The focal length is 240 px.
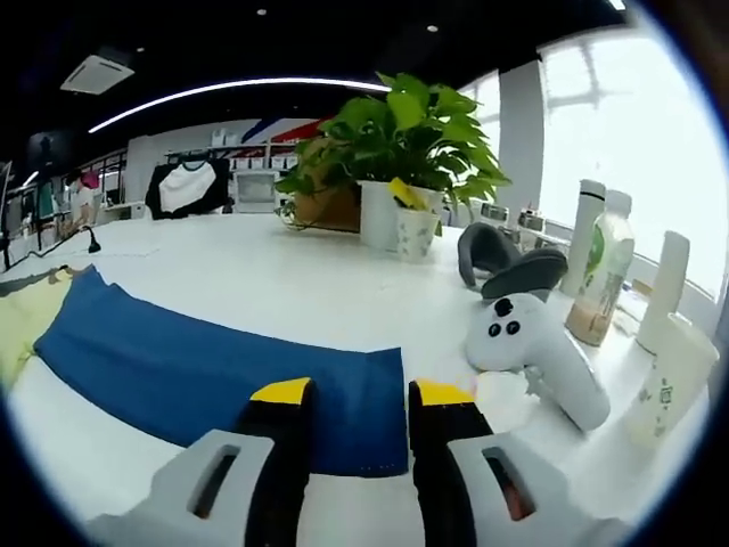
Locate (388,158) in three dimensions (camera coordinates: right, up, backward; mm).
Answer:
(48, 203, -395)

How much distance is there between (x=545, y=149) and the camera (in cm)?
139.7

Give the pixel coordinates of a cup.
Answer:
[672, 375]

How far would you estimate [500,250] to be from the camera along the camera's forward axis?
1.029ft

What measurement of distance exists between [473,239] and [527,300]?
0.201 metres

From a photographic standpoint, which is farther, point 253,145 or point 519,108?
point 253,145

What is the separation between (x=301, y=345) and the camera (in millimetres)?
156

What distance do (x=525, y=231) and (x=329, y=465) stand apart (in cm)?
42.1

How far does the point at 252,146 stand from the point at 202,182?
4.428 m

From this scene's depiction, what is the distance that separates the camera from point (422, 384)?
9.9 centimetres

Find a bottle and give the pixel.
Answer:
(600,285)

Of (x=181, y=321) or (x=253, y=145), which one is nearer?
(x=181, y=321)

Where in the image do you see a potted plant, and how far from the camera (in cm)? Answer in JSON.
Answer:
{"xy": [399, 137], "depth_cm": 36.1}

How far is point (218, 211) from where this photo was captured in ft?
2.795

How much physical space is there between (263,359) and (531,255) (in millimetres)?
245

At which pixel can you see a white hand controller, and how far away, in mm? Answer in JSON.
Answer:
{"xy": [530, 348], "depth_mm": 117}

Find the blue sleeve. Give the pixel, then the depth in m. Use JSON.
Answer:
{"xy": [193, 365], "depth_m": 0.115}

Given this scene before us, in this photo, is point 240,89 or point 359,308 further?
point 240,89

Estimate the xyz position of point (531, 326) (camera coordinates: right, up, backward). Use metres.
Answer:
(0.109, -0.035, -0.124)

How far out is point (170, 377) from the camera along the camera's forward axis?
0.099 m

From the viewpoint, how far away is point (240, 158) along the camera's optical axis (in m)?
4.222

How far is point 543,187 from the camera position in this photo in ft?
4.941
